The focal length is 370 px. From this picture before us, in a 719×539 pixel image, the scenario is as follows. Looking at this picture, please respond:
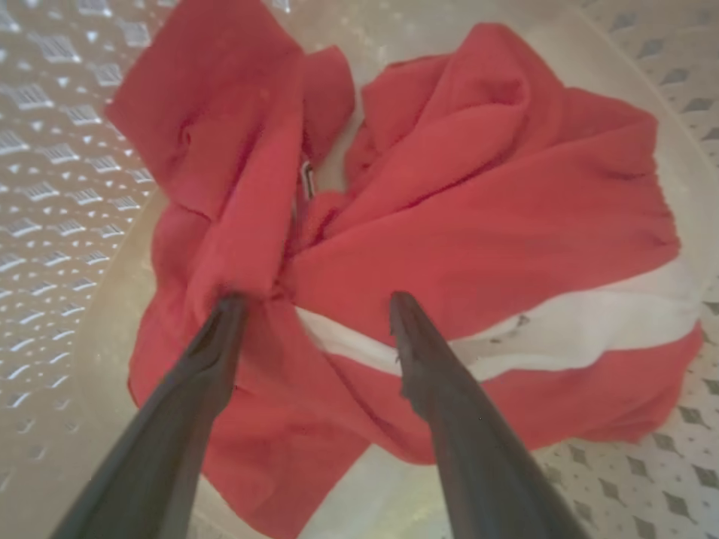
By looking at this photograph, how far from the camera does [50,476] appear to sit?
136mm

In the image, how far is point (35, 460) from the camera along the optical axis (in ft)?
0.432

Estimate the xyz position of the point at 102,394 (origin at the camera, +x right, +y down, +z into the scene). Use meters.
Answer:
(-0.110, 0.054, 0.149)

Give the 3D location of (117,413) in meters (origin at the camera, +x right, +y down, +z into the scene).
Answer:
(-0.106, 0.064, 0.154)

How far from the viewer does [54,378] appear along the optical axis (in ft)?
0.436

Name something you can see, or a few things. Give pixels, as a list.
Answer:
- clothing [490, 202]

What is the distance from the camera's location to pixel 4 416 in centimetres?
11.9

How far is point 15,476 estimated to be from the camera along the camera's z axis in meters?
0.124

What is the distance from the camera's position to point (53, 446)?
0.453ft

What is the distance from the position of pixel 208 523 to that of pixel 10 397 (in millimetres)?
109

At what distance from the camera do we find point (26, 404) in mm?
126

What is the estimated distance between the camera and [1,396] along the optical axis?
0.115 metres
